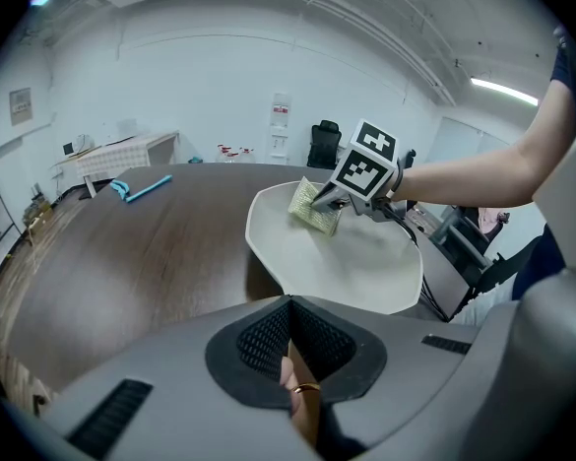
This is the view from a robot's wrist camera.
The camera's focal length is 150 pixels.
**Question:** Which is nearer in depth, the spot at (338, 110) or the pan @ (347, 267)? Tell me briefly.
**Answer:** The pan @ (347, 267), I think.

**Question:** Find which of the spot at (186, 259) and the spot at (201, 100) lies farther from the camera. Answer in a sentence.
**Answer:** I'd go with the spot at (201, 100).

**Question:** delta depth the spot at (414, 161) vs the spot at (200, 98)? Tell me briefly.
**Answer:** By about 1.6 m.

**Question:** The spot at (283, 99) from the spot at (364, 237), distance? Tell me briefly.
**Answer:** Somewhere around 2.5 m.

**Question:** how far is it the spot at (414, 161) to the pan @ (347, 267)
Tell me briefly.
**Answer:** About 4.9 m.

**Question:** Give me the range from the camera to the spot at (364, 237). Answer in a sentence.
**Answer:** The camera is 0.3 m from the spot at (364, 237).

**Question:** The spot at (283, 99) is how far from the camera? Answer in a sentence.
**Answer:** The camera is 1.8 m from the spot at (283, 99).

